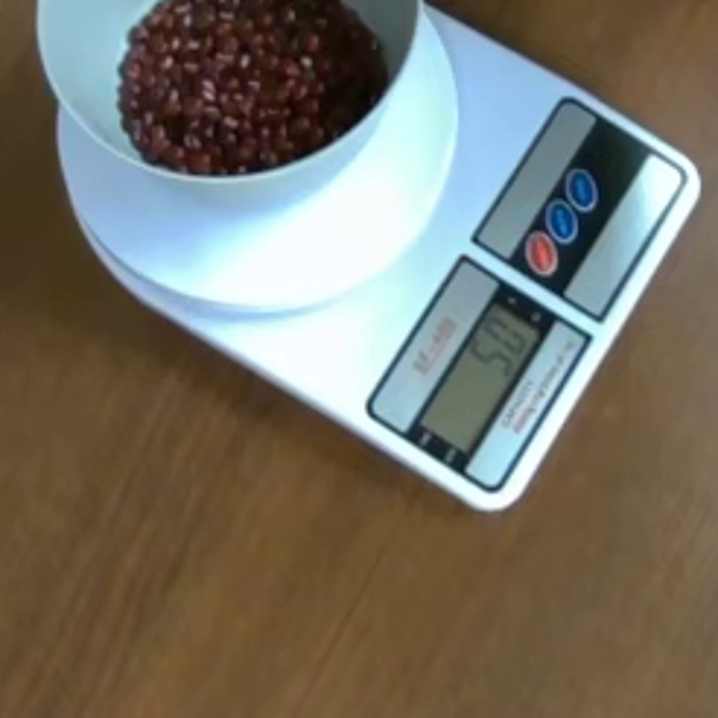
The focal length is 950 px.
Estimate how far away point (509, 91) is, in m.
0.35
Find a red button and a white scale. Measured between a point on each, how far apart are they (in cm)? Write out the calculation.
Red button: at (541, 255), depth: about 34.3 cm
White scale: at (424, 293), depth: about 33.8 cm
Difference in the image plane: about 4.5 cm
Depth difference = 34.3 - 33.8 = 0.5 cm
Straight-line distance = sqrt(difference in the image plane^2 + depth difference^2) = sqrt(4.5^2 + 0.5^2) = 4.5 cm
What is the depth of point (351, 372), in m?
0.33
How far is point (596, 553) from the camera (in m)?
0.34
